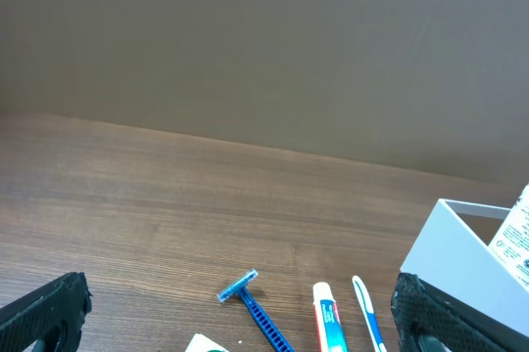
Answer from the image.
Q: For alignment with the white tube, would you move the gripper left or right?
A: Right
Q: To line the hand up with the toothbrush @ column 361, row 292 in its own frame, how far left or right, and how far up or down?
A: Right 4.7 inches / down 6.8 inches
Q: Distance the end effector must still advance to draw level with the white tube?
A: Around 4.8 inches
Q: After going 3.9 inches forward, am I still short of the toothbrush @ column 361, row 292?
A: Yes
